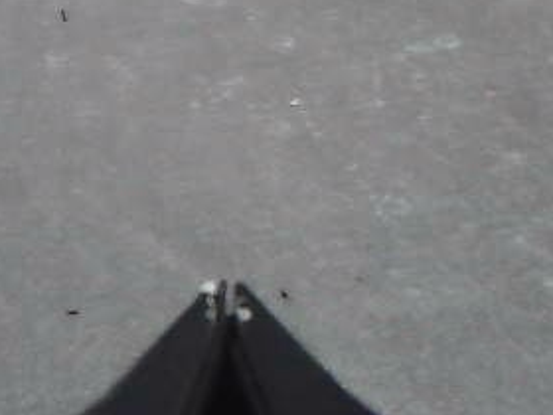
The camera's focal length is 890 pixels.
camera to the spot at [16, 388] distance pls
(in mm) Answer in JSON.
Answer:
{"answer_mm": 280}
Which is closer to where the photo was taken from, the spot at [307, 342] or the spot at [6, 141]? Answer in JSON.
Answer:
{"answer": "spot at [307, 342]"}
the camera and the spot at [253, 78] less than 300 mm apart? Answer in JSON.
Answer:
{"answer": false}
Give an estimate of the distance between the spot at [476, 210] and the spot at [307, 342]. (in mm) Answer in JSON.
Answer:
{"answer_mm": 100}
